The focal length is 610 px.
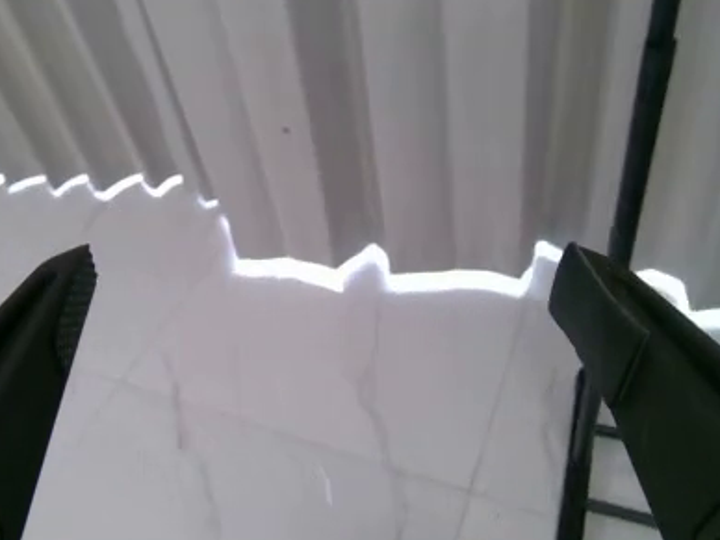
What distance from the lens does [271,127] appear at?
1.337 meters

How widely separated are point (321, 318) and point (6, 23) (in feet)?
3.904

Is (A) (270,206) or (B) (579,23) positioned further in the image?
(A) (270,206)

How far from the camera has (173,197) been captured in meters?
1.747

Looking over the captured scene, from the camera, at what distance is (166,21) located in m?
1.269

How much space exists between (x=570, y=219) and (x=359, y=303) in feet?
1.574

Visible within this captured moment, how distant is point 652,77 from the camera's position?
0.570 metres

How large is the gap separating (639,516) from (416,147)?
2.594ft

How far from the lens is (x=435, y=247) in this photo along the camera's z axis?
4.720 feet

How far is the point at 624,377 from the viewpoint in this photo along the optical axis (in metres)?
0.190

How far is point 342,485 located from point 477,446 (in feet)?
0.829

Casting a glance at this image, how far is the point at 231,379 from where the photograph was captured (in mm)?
1271

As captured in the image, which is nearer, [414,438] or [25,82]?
[414,438]

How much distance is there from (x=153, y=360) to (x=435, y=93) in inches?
33.16

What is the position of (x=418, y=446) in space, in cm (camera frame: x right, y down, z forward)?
(10.4, 32.4, 112.3)

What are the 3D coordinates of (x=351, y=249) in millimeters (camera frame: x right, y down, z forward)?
(-24, -50, 1507)

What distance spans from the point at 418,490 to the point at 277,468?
0.260 meters

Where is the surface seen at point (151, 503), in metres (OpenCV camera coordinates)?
(-0.390, 0.440, 1.078)

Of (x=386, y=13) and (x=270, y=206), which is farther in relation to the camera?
(x=270, y=206)

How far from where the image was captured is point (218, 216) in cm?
165.9

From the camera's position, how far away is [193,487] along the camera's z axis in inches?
43.22
